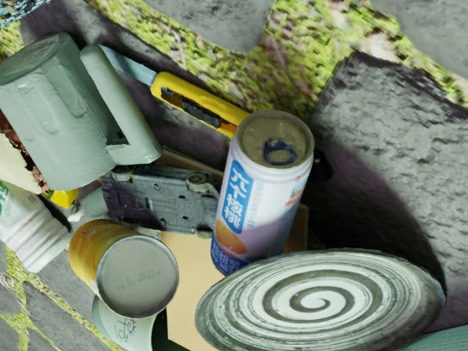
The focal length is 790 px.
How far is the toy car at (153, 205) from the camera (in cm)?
64.0
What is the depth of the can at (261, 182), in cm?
53.9
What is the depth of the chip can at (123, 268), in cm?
73.6
